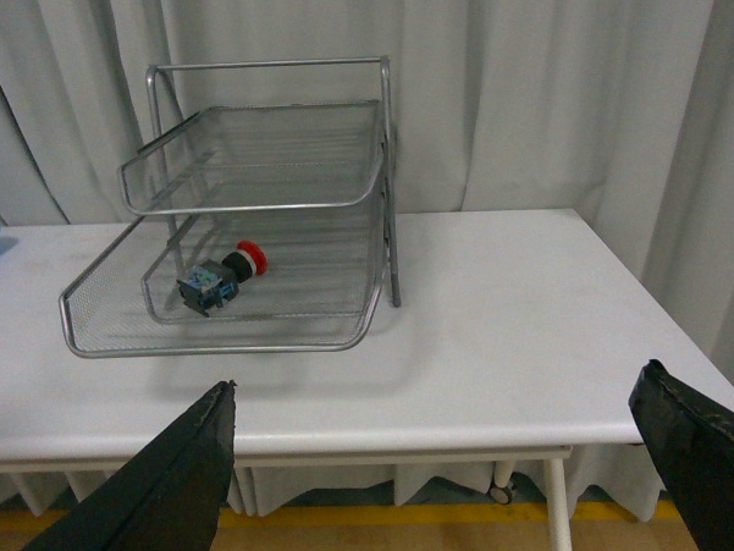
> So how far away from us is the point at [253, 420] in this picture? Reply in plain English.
Somewhere near 44.0 cm.
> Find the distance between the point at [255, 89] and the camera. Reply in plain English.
That's 64.7 cm.
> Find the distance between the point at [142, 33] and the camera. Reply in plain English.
It's 60.8 cm away.
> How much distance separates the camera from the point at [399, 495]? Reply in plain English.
Close to 106.9 cm.
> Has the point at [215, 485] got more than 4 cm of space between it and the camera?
Yes.
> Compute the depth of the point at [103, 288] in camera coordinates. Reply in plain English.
It's about 43.7 cm away.
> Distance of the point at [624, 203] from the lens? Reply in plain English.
It's 72.2 cm away.
